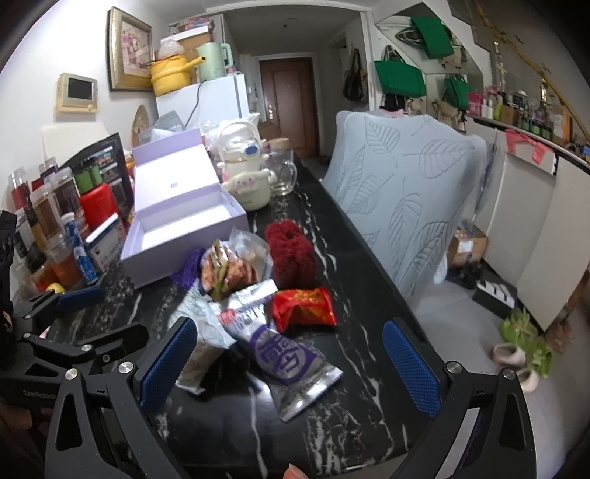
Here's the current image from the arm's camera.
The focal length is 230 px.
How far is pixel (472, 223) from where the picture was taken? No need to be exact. 1256 mm
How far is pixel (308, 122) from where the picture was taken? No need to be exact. 3578 mm
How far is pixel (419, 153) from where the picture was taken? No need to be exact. 377 mm
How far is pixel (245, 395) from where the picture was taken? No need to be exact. 176 mm
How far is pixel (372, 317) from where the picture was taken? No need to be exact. 237 mm
